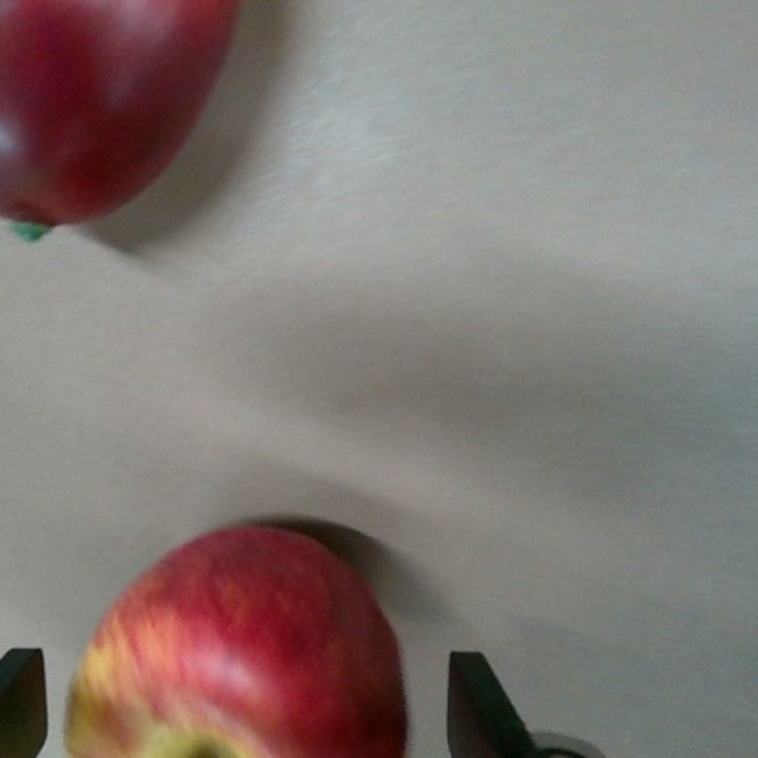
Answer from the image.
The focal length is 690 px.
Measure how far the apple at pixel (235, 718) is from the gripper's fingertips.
approximately 42 millimeters
